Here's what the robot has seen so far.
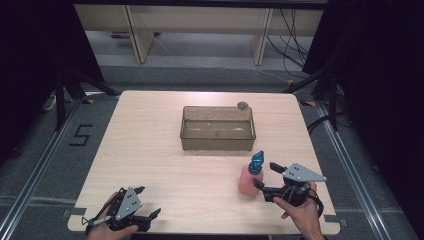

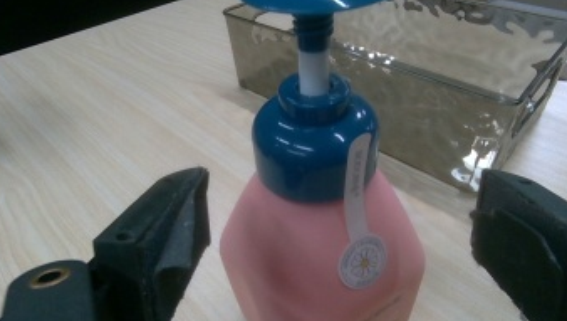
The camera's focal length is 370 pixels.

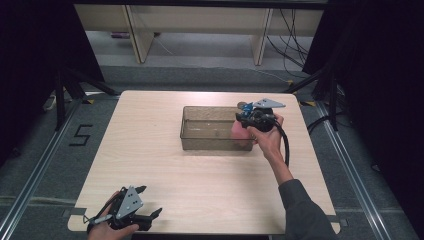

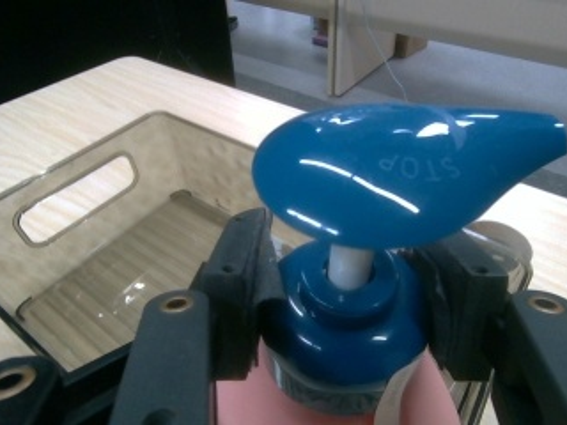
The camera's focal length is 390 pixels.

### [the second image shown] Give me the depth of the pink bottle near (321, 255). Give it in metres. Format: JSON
{"estimate_m": 0.108}

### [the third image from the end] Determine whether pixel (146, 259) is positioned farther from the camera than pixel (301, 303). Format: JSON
{"estimate": false}

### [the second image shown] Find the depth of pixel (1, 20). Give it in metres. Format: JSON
{"estimate_m": 0.819}

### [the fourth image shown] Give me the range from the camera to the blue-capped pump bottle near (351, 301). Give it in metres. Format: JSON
{"estimate_m": 0.074}

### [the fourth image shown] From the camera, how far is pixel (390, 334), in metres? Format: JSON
{"estimate_m": 0.075}

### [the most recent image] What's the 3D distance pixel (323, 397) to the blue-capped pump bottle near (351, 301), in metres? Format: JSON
{"estimate_m": 0.021}

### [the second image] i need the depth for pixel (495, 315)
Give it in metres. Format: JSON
{"estimate_m": 0.185}

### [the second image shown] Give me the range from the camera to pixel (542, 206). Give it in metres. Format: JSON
{"estimate_m": 0.071}

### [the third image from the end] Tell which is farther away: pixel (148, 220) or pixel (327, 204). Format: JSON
{"estimate": "pixel (327, 204)"}

